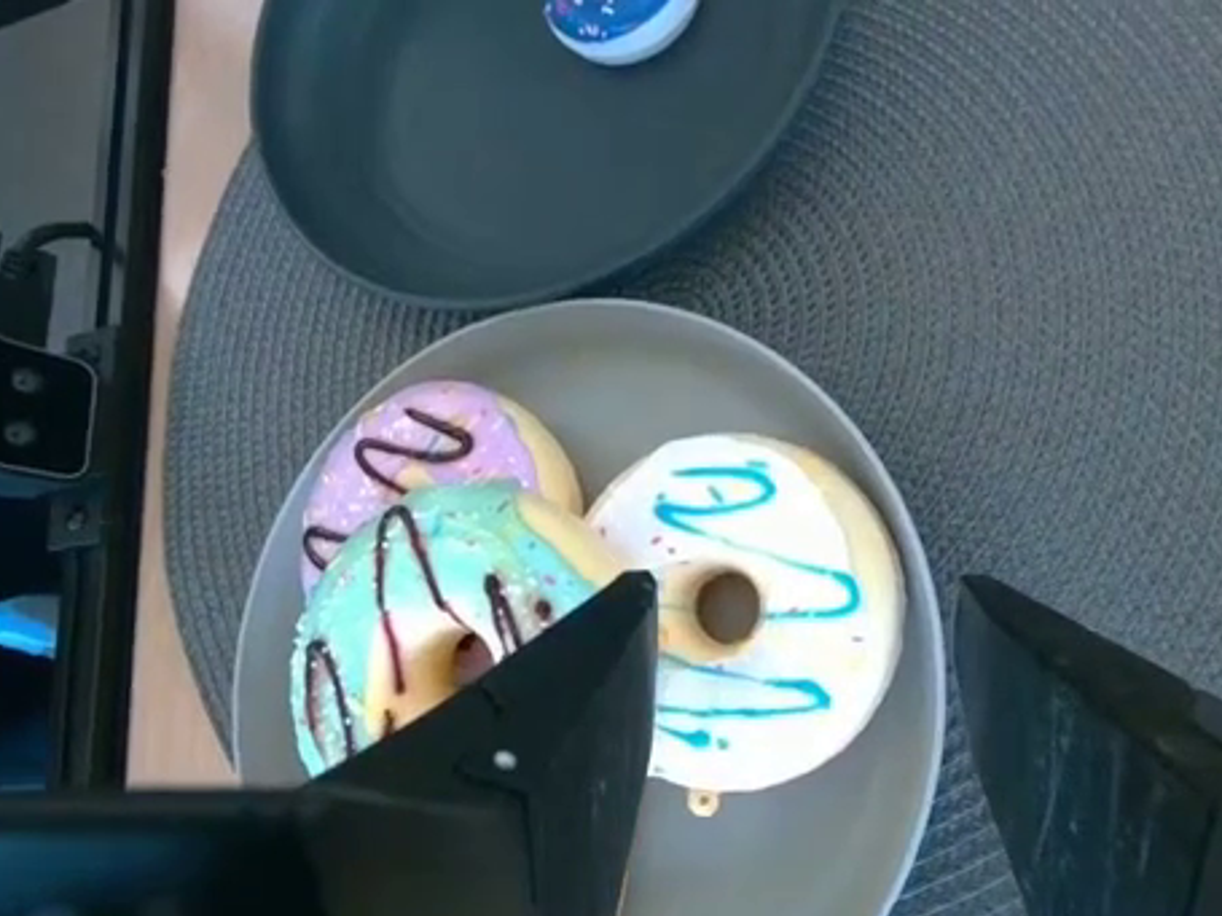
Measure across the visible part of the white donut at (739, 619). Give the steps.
Real size ≈ 7.8 cm
Edge pixels: (718, 436), (801, 775)
Apparent size = √((801 − 718)² + (775 − 436)²) = 349 px
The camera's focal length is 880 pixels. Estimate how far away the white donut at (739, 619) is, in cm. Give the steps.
Distance = focal length × real size ÷ apparent size = 880 × 7.8 ÷ 349 = 19.7 cm
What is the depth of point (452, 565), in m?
0.182
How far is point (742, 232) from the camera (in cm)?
25.0
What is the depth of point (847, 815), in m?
0.207
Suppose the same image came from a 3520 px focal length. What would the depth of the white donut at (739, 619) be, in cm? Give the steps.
Distance = focal length × real size ÷ apparent size = 3520 × 7.8 ÷ 349 = 78.7 cm
